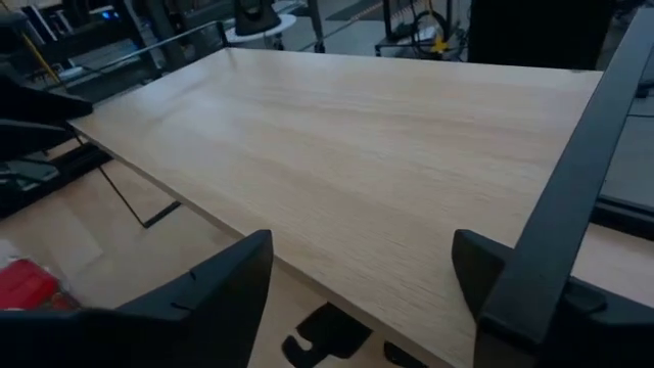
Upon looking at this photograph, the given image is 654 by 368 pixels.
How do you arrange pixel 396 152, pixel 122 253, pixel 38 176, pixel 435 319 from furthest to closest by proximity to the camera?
pixel 38 176 → pixel 122 253 → pixel 396 152 → pixel 435 319

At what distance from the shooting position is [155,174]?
0.218m

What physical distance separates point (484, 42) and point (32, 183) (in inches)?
76.18

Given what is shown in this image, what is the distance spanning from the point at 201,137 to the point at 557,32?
1871 millimetres

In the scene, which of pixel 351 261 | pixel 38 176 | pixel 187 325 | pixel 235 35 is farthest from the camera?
pixel 235 35

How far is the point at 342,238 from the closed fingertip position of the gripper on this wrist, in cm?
3.8

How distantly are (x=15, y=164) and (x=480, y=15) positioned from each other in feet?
6.253

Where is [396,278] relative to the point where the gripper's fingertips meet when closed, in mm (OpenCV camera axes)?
(15, 16, 16)

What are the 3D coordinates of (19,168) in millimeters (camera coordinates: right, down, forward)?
(-493, -29, 525)

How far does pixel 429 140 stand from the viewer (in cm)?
19.4

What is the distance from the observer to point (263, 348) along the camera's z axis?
0.872 ft

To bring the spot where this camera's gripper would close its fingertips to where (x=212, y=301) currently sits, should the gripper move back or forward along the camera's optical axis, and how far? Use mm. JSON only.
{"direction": "back", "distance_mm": 45}

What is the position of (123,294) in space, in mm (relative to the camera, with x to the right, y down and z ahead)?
(-209, 110, 334)

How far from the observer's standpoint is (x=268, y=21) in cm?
164.0

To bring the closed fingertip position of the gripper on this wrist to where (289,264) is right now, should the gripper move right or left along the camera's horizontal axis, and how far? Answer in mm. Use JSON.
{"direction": "left", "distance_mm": 27}

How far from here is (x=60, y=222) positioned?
17.85 inches

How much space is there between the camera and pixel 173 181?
20.8cm

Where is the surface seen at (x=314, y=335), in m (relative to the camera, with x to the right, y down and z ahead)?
(-0.009, 0.093, 0.207)

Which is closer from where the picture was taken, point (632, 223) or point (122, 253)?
point (632, 223)

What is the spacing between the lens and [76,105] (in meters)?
0.317

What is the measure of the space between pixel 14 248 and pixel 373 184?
502mm

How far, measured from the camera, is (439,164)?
175mm

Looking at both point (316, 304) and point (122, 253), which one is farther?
point (122, 253)

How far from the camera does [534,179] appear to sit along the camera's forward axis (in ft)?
0.498

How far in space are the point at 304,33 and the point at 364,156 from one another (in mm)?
3406

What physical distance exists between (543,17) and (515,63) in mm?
243

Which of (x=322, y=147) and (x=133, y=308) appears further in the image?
(x=322, y=147)
